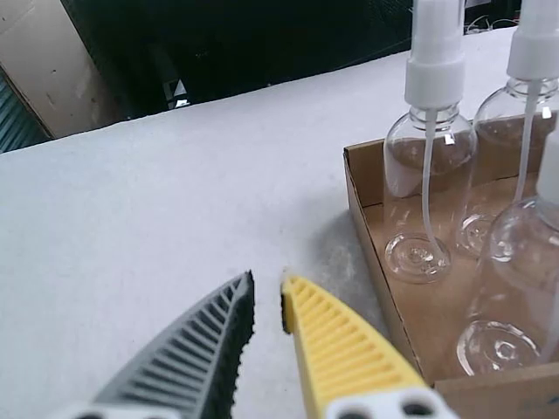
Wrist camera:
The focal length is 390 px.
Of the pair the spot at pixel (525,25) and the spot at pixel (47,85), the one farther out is the spot at pixel (47,85).
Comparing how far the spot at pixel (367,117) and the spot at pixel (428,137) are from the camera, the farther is the spot at pixel (367,117).
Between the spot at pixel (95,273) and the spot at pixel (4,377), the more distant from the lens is the spot at pixel (95,273).
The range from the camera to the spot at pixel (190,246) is 14.2 inches.
